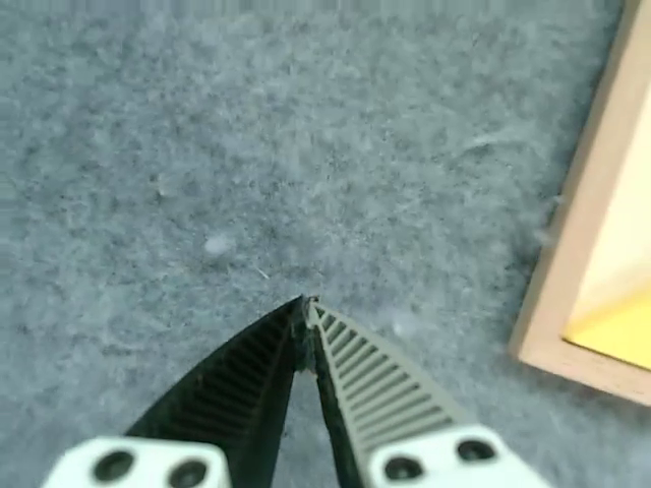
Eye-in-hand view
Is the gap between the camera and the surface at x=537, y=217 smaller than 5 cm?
no
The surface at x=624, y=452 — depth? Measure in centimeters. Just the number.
13.4
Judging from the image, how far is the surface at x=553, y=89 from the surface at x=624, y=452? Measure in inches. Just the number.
4.2
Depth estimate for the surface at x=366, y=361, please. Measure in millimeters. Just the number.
101
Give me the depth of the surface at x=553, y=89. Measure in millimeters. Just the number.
132
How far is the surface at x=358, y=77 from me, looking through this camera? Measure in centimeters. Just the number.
13.2
